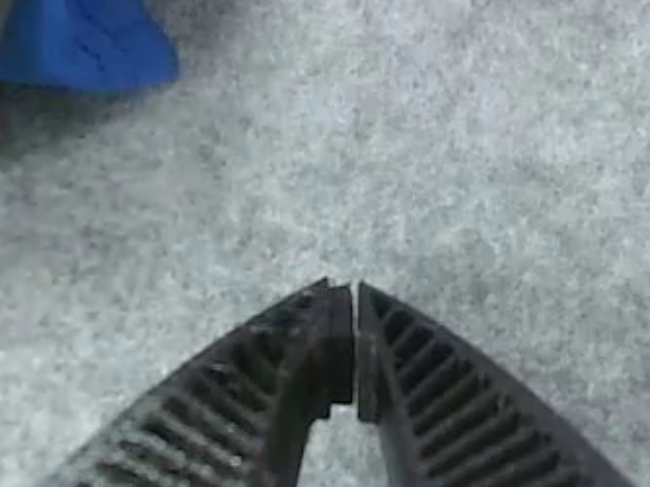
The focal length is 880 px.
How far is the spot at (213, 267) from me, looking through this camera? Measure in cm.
approximately 13.9 cm

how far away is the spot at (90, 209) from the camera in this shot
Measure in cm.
approximately 14.2 cm

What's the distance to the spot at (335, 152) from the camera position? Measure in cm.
approximately 13.7 cm

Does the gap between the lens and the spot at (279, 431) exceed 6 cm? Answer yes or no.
yes

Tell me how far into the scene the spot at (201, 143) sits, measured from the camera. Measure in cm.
approximately 14.0 cm

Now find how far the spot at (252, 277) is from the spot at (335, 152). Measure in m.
approximately 0.023 m

